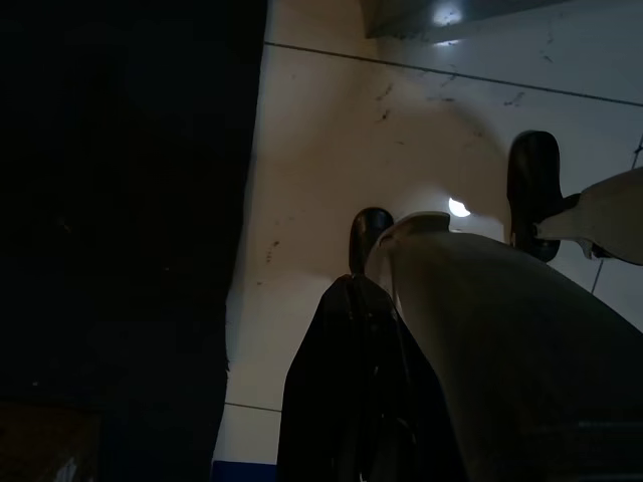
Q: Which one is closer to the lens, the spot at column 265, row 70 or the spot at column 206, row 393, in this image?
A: The spot at column 265, row 70.
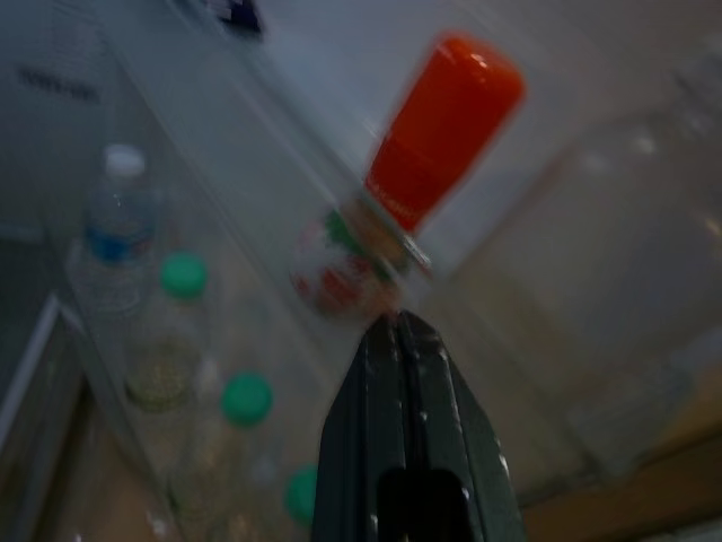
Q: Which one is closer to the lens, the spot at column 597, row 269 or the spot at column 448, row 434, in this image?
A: The spot at column 448, row 434.
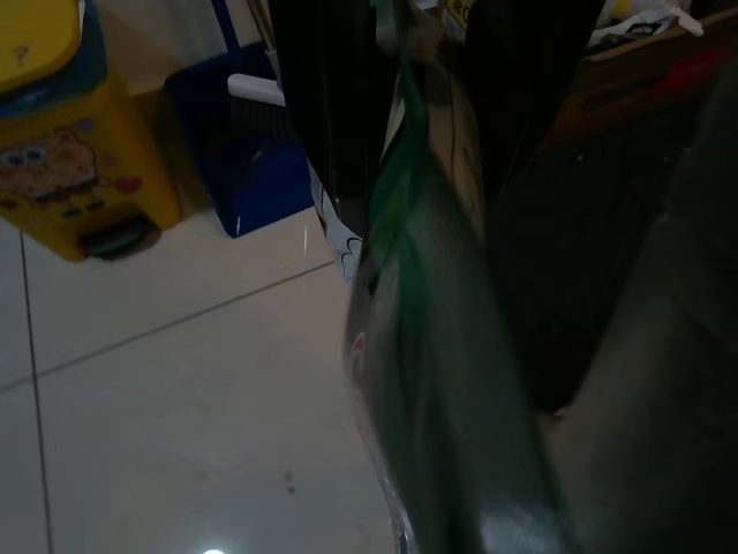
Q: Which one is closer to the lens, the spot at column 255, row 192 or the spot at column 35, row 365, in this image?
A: The spot at column 35, row 365.
